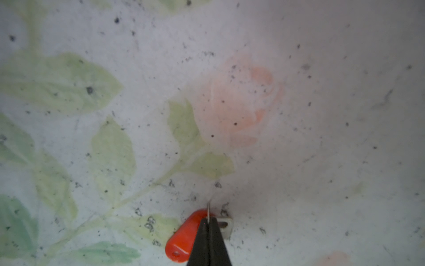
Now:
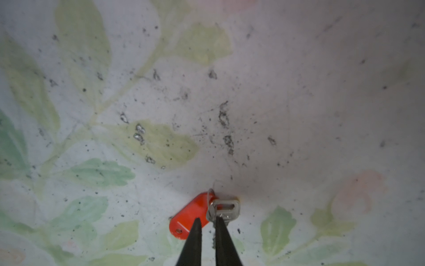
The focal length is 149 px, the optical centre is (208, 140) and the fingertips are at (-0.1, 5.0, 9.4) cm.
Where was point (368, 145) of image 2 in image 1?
[336, 234]
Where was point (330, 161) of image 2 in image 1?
[308, 245]
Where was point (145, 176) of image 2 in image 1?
[149, 255]
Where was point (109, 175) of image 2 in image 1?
[116, 254]
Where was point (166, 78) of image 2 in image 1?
[180, 185]
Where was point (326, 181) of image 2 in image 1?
[305, 258]
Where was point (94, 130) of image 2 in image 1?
[109, 220]
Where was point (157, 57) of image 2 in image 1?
[174, 172]
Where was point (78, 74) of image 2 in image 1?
[102, 180]
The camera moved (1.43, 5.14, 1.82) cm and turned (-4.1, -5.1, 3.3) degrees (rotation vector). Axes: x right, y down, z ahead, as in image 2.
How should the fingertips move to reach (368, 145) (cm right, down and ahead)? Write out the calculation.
In image 1: (336, 234)
Lens distortion: small, but non-square pixels can throw off triangulation
Estimated depth: about 9.3 cm
Right of the camera = (x - centre x) * depth / focal length = (368 - 208) * 9.3 / 149 = 10.0 cm
Down from the camera = (y - centre y) * depth / focal length = (145 - 140) * 9.3 / 149 = 0.3 cm
From the fingertips = (right, down, depth) - fingertips = (10.0, 0.3, 9.3) - (-0.1, 5.0, 9.4) = (10.1, -4.7, -0.1) cm
Between the fingers? no
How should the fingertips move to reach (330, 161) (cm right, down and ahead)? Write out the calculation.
In image 1: (308, 245)
Lens distortion: small, but non-square pixels can throw off triangulation
Estimated depth: about 9.7 cm
Right of the camera = (x - centre x) * depth / focal length = (330 - 208) * 9.7 / 149 = 7.9 cm
Down from the camera = (y - centre y) * depth / focal length = (161 - 140) * 9.7 / 149 = 1.4 cm
From the fingertips = (right, down, depth) - fingertips = (7.9, 1.4, 9.7) - (-0.1, 5.0, 9.4) = (8.0, -3.6, 0.3) cm
Between the fingers? no
